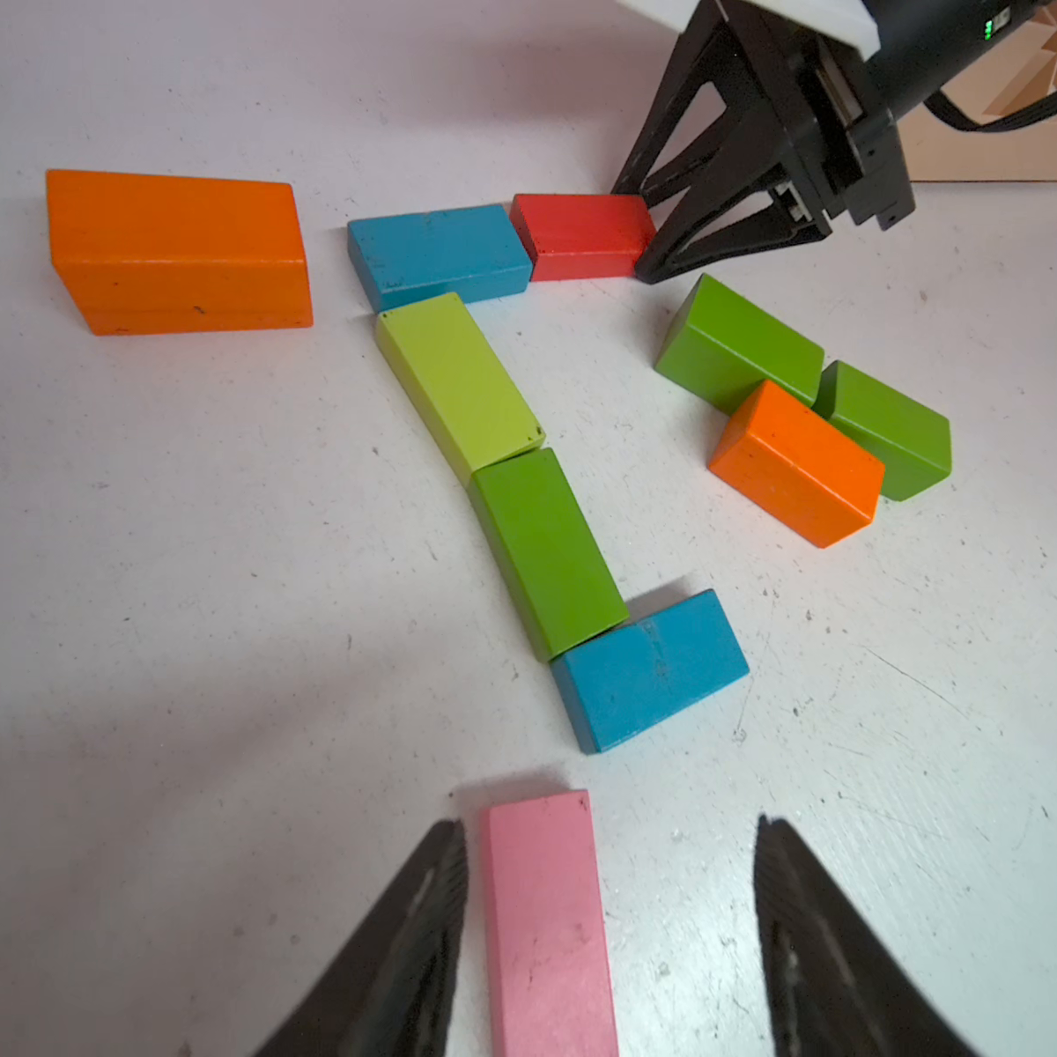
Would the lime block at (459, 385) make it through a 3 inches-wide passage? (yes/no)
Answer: yes
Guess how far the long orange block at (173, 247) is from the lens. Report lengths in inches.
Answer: Looks like 6.4 inches.
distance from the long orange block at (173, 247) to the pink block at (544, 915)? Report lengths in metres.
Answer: About 0.194 metres.
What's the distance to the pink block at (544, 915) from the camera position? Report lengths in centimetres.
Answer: I'd estimate 15.0 centimetres.
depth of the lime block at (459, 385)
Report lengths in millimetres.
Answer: Roughly 195 millimetres from the viewpoint.
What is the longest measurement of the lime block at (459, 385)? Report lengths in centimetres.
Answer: 6.0 centimetres end to end.
